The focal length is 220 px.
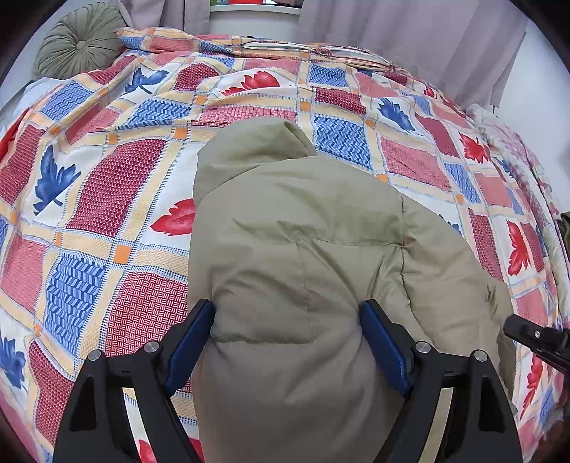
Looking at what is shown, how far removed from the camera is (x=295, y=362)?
0.091 metres

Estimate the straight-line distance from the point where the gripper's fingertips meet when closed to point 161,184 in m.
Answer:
0.191

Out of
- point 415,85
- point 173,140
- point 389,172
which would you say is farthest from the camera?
point 415,85

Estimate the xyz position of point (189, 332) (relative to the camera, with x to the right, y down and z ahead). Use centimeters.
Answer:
(-4.2, 3.8, 8.2)

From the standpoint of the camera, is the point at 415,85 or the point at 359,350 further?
the point at 415,85

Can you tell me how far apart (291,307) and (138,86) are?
0.488m

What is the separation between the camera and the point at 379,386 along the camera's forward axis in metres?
0.085

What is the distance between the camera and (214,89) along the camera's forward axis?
0.915 feet

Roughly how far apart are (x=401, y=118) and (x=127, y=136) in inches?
20.52

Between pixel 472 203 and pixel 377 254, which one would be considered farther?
pixel 472 203

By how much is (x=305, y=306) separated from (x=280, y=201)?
0.189 feet

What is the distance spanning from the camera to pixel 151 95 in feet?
0.892

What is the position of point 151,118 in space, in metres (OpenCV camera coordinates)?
(-0.206, -0.191, 0.248)

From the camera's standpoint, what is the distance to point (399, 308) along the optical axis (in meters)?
0.111

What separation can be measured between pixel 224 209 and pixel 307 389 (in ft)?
0.345

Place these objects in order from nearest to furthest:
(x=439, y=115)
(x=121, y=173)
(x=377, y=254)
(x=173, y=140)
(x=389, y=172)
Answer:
1. (x=377, y=254)
2. (x=121, y=173)
3. (x=173, y=140)
4. (x=389, y=172)
5. (x=439, y=115)

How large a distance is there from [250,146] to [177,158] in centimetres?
13.8

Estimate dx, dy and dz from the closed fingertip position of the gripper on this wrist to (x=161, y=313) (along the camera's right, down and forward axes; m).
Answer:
(-0.104, 0.023, 0.024)

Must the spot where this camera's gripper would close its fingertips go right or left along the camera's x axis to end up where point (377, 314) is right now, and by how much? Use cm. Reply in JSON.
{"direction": "right", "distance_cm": 4.3}

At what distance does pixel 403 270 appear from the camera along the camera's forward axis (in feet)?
0.408

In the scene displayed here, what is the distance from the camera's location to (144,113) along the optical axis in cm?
24.5

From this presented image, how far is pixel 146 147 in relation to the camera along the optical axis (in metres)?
0.222

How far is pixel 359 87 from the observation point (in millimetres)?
396

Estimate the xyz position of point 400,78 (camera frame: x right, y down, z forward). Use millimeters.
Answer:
(370, -540, 496)

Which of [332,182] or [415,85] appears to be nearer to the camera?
[332,182]

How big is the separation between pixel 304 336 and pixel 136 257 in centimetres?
16.9

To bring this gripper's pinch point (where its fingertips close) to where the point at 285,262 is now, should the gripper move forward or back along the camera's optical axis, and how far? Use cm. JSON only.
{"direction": "back", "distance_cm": 2.5}
